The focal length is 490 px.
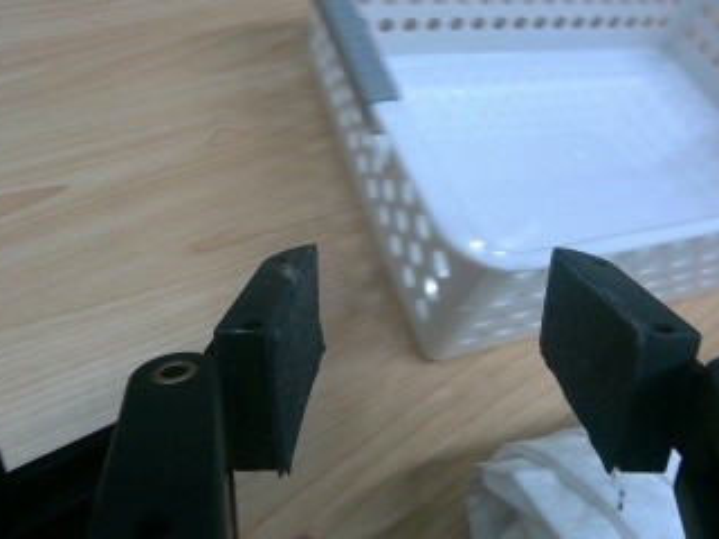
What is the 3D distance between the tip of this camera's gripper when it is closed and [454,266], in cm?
2.9

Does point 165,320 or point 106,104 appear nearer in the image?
point 165,320

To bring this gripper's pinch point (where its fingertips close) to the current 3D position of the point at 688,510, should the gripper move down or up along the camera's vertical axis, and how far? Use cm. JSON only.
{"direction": "down", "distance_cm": 2.8}

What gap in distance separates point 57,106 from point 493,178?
0.706ft

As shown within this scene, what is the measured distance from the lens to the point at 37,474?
0.209ft

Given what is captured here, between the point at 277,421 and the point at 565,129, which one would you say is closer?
the point at 277,421

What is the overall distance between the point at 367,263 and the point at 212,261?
64 mm

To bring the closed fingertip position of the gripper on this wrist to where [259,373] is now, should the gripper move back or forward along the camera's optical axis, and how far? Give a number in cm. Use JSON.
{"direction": "back", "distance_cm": 3.8}

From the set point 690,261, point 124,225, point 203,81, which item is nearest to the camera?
point 690,261

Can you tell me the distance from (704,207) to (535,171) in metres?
0.10

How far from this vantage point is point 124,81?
252 millimetres

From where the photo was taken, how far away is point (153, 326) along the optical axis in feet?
0.60

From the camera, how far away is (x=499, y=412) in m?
0.18

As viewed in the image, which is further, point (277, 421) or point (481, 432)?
point (481, 432)

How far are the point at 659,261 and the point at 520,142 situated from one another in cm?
12.3

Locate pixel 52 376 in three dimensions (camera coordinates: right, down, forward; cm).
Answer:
(-10.4, 3.6, 17.0)

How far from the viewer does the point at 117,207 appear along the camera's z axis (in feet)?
0.69

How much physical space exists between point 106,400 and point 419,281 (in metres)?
0.11

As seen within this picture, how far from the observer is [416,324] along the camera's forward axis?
0.19 m

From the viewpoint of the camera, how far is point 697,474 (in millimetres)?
65

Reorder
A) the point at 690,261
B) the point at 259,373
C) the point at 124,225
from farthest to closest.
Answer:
the point at 124,225, the point at 690,261, the point at 259,373

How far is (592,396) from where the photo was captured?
8.2cm

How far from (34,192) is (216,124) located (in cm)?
8.4

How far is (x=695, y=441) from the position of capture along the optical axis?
2.64 inches

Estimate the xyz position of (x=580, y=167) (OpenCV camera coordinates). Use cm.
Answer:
(12.3, -5.7, 26.3)

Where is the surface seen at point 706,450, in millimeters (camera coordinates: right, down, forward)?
(48, 25, 64)

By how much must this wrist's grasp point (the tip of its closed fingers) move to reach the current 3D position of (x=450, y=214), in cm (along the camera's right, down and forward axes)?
(0.8, -2.2, 2.0)
